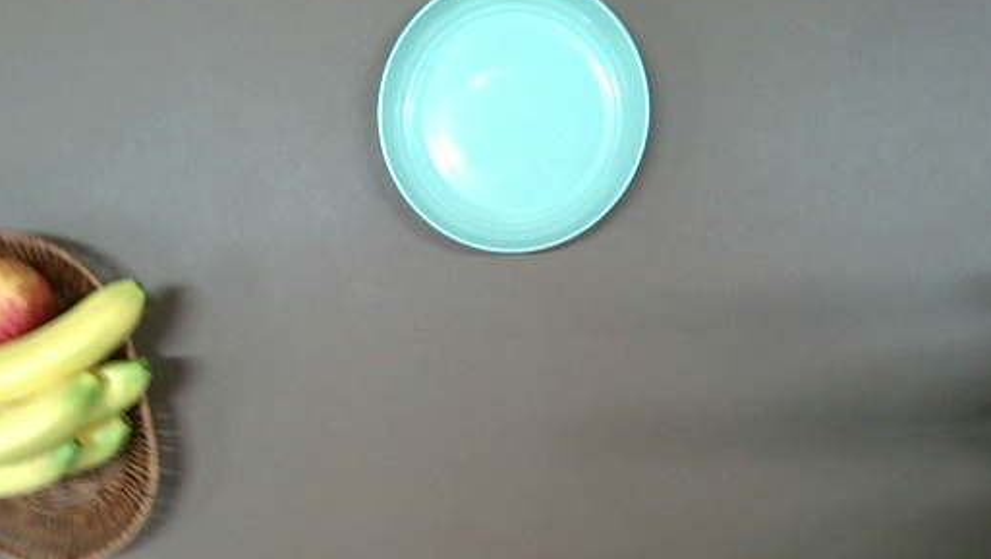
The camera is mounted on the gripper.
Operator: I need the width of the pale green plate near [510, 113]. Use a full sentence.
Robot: The width across the pale green plate near [510, 113] works out to 7.8 in.
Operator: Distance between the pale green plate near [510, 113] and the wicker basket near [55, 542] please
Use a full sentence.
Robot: The vector from the pale green plate near [510, 113] to the wicker basket near [55, 542] has a length of 20.3 in.
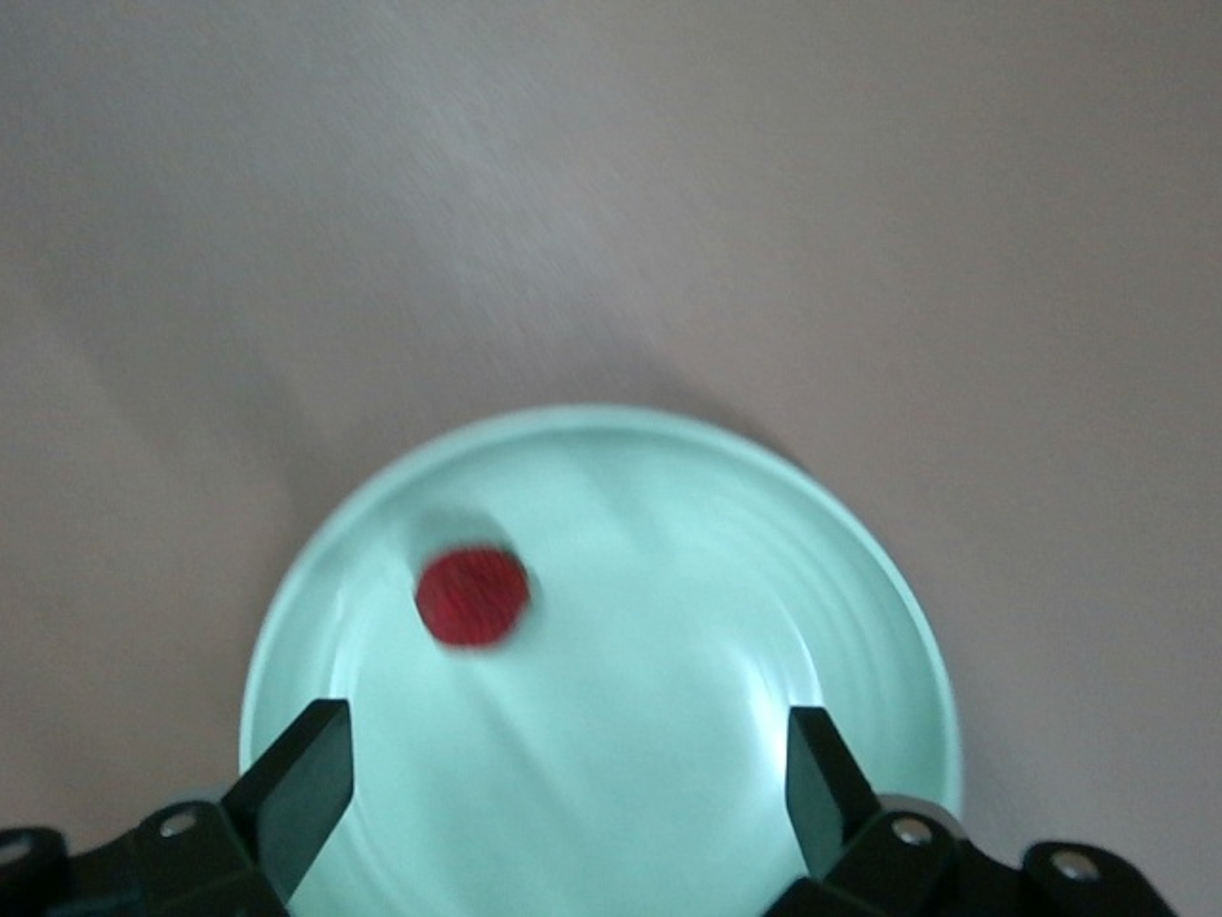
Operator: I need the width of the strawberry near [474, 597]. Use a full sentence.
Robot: The width across the strawberry near [474, 597] works out to 1.2 in.
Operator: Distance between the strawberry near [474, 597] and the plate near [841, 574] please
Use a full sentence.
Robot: The vector from the strawberry near [474, 597] to the plate near [841, 574] has a length of 4.0 in.
